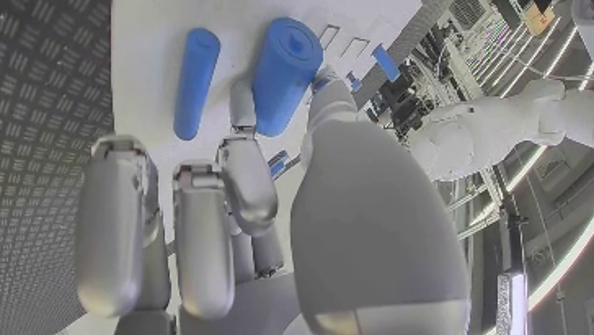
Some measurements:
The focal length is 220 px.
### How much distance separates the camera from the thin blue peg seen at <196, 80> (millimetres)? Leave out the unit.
85

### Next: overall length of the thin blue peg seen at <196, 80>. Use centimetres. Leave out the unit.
5.0

